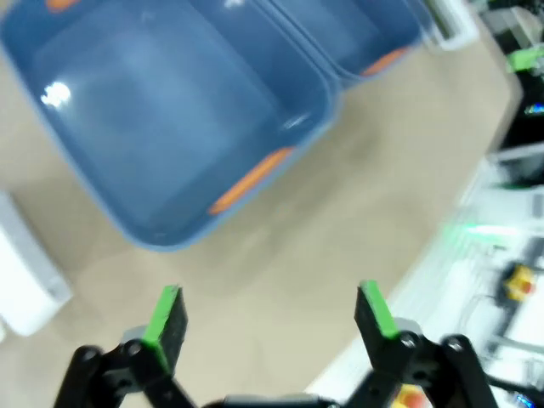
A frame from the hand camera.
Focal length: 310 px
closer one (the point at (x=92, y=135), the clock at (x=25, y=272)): the clock at (x=25, y=272)
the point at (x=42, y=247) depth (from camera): 0.242 m
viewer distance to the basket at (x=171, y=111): 0.292 m
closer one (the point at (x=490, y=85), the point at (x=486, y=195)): the point at (x=490, y=85)
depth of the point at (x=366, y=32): 0.375 m
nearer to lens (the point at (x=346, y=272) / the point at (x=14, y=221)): the point at (x=14, y=221)
